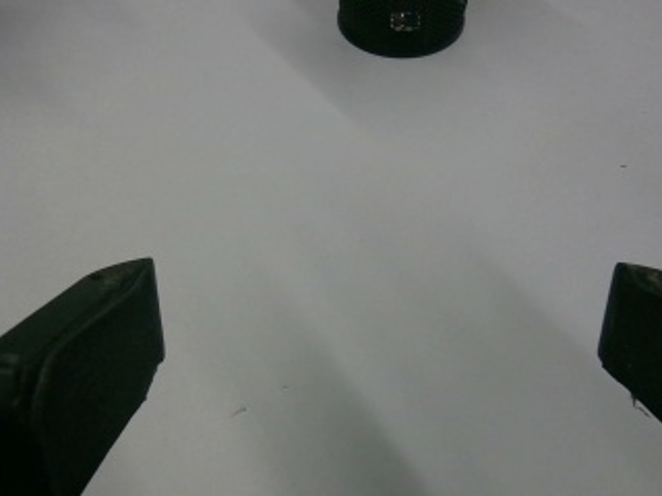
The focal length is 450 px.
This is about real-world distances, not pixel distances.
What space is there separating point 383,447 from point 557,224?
0.129m

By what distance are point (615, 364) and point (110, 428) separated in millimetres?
90

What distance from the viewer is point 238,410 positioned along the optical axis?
17.0cm

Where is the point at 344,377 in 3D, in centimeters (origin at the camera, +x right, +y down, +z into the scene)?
(0.5, 5.0, 17.5)

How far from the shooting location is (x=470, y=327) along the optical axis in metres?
0.182

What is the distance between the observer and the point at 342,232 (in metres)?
0.210

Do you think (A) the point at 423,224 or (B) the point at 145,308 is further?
(A) the point at 423,224

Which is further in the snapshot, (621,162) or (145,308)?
(621,162)

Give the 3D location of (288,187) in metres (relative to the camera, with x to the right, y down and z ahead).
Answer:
(-0.021, -0.031, 0.227)

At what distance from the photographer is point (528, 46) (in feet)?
0.904

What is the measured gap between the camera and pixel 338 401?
0.557 ft

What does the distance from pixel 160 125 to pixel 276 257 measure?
11.4cm

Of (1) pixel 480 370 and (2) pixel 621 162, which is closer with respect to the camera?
(1) pixel 480 370

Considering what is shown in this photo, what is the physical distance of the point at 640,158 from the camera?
0.734 ft

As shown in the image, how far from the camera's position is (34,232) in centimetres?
21.9

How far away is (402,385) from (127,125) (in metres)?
0.207

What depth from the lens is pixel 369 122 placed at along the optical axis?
24.7cm

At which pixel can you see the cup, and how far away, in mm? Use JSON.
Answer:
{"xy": [402, 25], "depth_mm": 260}
